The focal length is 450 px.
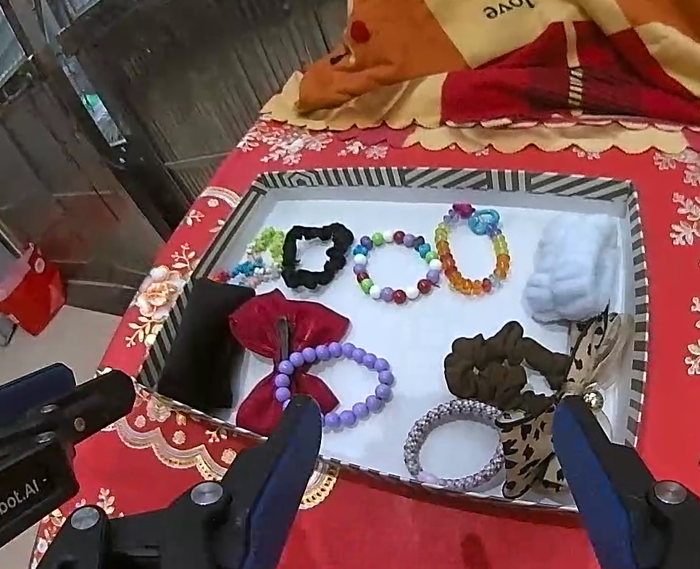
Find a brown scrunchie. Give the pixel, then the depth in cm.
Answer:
(499, 363), 24.2 cm

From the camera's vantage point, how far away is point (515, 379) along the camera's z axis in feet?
0.738

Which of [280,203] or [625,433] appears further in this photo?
[280,203]

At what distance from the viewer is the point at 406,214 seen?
364 mm

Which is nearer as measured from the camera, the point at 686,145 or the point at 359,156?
the point at 686,145

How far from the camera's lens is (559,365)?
0.737ft

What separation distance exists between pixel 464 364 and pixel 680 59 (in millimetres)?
384

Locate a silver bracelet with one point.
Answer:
(453,443)

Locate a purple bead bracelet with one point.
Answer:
(340, 381)

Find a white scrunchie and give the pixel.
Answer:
(568, 269)

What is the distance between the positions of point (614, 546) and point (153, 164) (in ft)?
4.359

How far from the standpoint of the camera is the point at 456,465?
0.752 feet

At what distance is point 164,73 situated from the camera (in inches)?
35.09

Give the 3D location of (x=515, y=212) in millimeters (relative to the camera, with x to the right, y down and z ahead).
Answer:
(127, -57, 327)

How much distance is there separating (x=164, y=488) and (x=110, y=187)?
1135mm

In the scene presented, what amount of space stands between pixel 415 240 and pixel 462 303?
67mm

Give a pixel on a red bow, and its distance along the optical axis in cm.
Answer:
(298, 335), 30.4 cm

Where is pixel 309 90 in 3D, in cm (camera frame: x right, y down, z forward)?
(-5.8, -24.2, 52.5)

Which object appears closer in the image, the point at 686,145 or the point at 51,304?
the point at 686,145

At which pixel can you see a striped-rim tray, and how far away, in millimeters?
(427, 180), 346 millimeters

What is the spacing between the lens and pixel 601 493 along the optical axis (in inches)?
2.84

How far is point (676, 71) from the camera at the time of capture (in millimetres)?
327

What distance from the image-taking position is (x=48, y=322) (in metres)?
2.047
